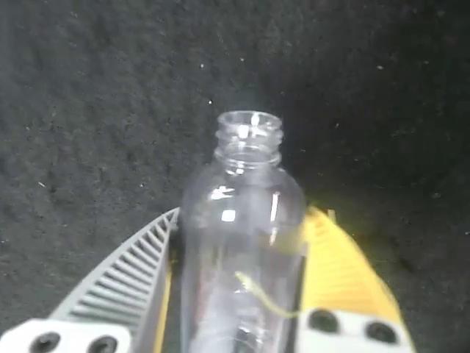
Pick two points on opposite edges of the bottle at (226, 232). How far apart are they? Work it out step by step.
Real size ≈ 3.9 cm
Edges: (183, 232), (299, 232)
Size in the image = 299 - 183 = 116 px
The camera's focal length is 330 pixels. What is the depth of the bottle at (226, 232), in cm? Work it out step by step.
Distance from the camera = focal length * real size / size in the image = 330 * 3.9 / 116 = 11.1 cm
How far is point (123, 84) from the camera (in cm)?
13.4
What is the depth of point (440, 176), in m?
0.132
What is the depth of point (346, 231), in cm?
14.3
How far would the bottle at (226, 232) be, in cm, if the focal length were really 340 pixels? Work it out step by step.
Distance from the camera = focal length * real size / size in the image = 340 * 3.9 / 116 = 11.4 cm
